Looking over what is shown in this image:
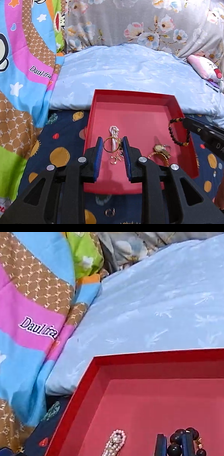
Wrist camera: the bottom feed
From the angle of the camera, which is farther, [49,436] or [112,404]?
[49,436]

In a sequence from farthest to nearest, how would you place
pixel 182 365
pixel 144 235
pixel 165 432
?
1. pixel 144 235
2. pixel 182 365
3. pixel 165 432

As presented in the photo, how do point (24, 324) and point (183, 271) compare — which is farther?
point (183, 271)

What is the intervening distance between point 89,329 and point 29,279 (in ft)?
0.875

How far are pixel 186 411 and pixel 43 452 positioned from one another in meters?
0.240

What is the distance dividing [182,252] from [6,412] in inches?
30.95

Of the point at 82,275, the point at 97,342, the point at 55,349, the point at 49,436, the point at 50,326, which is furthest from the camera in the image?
the point at 82,275

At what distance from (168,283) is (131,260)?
0.534 metres

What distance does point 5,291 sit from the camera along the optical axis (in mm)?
585

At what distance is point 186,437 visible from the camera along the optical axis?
0.348ft

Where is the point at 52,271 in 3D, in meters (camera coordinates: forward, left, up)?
(0.670, 0.188, 0.219)

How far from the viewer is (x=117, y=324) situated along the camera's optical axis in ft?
1.644

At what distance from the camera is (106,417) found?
0.993 ft

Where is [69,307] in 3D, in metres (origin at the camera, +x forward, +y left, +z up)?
(0.628, 0.117, 0.098)

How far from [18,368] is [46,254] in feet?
1.252

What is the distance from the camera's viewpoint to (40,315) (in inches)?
23.15

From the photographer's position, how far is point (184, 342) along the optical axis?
0.354 m

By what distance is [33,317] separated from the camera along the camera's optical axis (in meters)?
0.584

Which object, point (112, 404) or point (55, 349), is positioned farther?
point (55, 349)

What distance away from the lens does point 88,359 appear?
437 millimetres

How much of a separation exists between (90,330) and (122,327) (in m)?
0.087

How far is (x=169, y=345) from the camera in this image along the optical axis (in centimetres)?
36.5

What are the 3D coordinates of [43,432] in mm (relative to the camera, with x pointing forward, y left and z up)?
(386, 127, -148)
